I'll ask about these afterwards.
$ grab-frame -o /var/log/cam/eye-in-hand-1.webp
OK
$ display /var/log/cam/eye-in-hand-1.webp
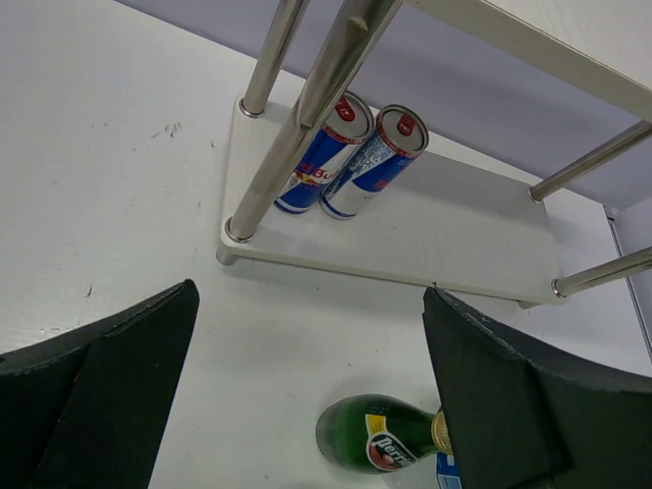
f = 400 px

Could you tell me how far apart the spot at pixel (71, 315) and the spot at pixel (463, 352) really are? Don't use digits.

Fourteen inches.

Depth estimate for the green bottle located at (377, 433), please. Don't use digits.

Thirteen inches.

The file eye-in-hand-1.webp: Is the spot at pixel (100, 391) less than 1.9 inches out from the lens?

No.

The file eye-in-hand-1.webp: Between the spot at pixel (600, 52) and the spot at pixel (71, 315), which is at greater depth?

The spot at pixel (71, 315).

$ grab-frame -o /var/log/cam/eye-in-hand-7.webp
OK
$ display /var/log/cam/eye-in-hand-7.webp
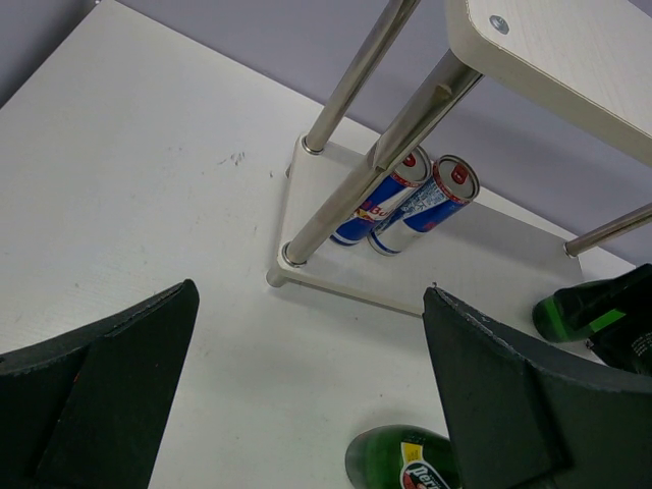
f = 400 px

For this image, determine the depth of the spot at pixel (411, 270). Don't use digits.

Nineteen inches.

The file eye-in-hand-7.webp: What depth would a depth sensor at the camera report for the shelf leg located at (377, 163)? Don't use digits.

Eleven inches.

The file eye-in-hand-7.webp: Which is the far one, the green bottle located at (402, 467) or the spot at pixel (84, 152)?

The spot at pixel (84, 152).

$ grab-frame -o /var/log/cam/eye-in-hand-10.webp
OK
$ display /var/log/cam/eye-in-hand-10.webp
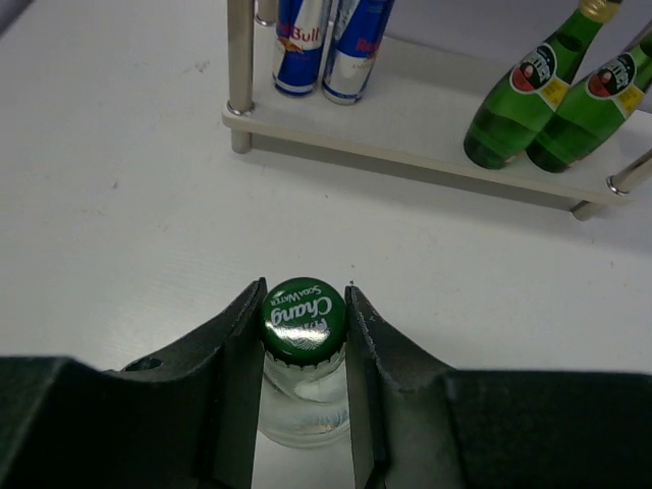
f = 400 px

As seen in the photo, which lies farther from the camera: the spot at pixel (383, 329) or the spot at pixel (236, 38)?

The spot at pixel (236, 38).

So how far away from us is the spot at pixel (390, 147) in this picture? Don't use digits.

Eighteen inches.

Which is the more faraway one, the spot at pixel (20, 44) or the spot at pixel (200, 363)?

The spot at pixel (20, 44).

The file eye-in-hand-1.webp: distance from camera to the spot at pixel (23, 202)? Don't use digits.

Fifteen inches.

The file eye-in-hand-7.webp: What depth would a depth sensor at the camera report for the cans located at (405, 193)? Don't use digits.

Fifteen inches.

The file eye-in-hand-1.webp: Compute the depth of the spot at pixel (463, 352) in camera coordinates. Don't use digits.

Four inches.

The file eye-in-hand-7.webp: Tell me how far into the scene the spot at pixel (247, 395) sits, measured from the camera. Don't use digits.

Sixteen inches.

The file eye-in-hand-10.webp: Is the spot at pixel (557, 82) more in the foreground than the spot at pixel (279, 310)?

No.

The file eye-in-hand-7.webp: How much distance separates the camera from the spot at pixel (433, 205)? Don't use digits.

Sixteen inches.

